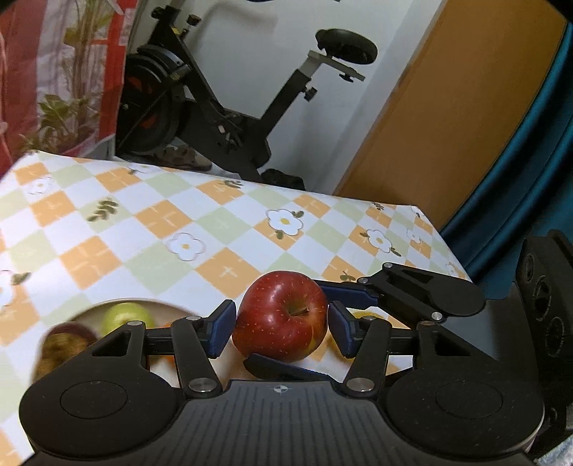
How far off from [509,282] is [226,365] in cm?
62.7

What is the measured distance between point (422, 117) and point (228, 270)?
1.748 feet

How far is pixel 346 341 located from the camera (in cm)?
10.2

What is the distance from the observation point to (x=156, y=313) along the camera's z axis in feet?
0.680

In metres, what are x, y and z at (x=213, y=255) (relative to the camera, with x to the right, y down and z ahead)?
(-0.078, 0.015, 0.304)

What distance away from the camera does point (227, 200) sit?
1.251 feet

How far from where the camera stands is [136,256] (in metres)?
0.260

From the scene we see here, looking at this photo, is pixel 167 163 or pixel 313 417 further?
pixel 167 163

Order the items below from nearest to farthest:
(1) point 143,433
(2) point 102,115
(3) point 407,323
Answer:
(1) point 143,433 → (3) point 407,323 → (2) point 102,115

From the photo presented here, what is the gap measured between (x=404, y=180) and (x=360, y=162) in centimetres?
12.3

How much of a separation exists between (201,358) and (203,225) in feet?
0.894

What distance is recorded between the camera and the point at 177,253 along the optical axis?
0.936 feet

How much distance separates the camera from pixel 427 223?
1.979 ft

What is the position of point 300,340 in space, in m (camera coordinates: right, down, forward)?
(0.010, 0.052, 0.137)

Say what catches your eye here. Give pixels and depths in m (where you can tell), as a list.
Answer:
- green fruit (125, 317)
- wooden door (447, 125): 0.491 m
- checked tablecloth (178, 222): 0.316 m

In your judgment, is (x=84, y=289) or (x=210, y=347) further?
(x=84, y=289)

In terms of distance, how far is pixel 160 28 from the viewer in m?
0.688

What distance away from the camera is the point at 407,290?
0.629 ft
